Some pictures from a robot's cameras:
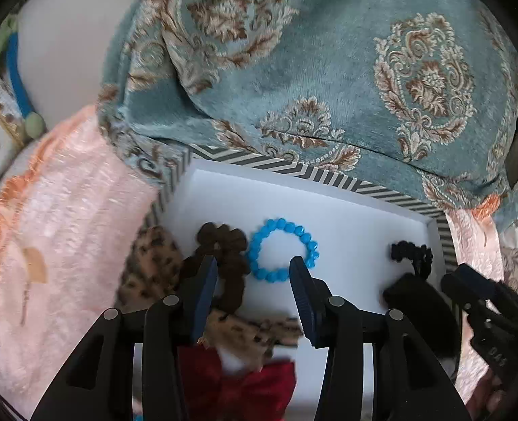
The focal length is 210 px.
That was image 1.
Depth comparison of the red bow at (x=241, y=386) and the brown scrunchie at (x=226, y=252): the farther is the brown scrunchie.
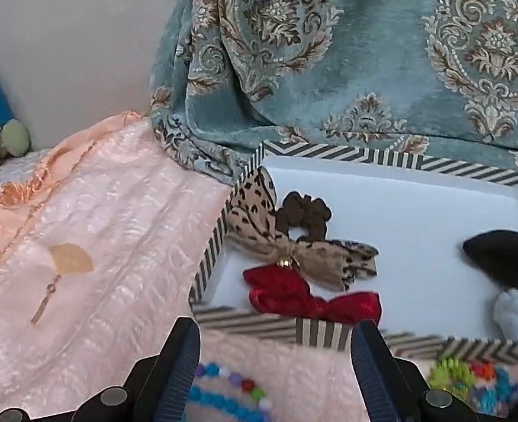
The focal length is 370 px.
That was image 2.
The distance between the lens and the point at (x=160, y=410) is 7 cm.
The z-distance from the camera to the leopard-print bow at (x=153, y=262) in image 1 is 11 cm.
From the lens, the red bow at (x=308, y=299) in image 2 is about 26 cm away.
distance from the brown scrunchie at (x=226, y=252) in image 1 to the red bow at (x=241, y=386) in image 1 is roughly 11 cm
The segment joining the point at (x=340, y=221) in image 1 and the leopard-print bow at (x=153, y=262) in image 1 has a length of 18 cm.
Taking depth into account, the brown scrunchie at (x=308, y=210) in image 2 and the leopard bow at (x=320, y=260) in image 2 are 7 cm apart.
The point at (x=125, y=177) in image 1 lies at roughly 21 cm from the camera.
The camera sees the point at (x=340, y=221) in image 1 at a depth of 21 cm.
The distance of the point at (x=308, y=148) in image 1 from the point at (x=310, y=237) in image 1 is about 11 cm.
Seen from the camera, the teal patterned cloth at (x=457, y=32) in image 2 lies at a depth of 38 cm.
